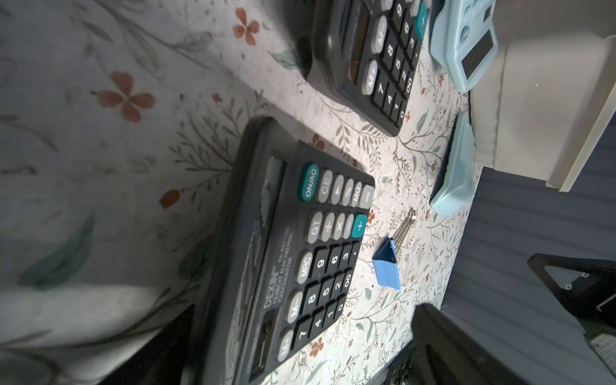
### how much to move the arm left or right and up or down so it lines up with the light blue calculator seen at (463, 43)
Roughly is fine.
Right by 15 cm, up by 11 cm.

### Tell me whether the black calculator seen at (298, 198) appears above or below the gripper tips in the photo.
Above.

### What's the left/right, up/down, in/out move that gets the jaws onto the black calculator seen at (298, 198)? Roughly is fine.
Left by 0 cm, up by 4 cm, forward by 2 cm.

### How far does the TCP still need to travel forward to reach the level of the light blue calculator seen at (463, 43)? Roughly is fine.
Approx. 18 cm.

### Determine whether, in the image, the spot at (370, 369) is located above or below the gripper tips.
Below.

